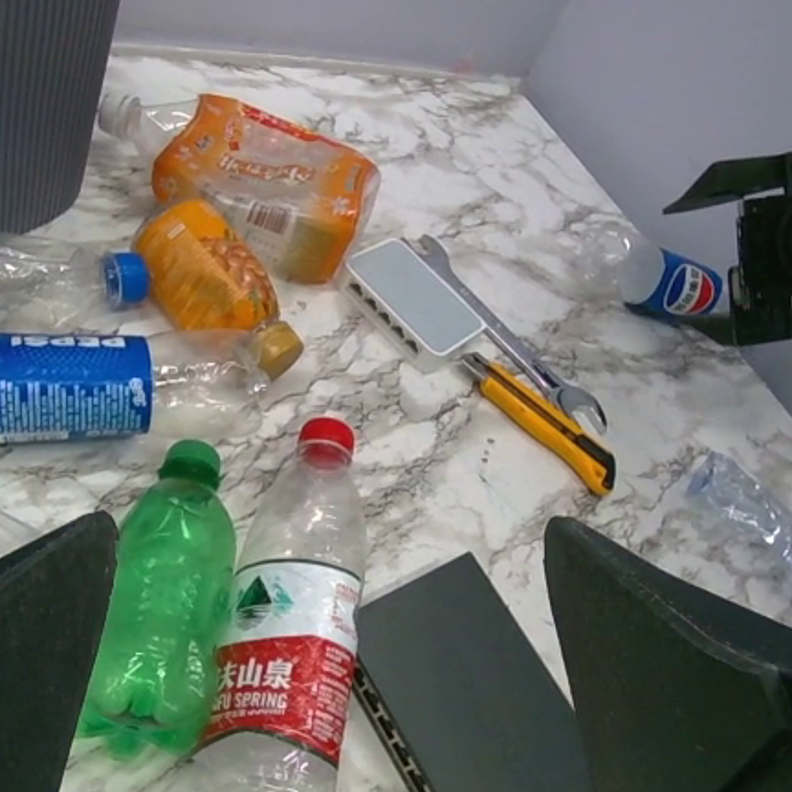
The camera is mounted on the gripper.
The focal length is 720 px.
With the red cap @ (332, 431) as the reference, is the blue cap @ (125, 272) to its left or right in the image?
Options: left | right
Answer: left
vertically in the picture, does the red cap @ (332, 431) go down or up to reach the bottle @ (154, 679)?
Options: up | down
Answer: down
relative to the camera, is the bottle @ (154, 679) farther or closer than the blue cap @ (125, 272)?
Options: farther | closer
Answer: closer
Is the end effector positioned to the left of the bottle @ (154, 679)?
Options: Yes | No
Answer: No
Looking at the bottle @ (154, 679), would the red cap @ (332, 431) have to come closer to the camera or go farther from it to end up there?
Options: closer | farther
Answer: closer
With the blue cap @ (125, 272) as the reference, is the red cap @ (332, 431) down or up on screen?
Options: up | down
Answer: down
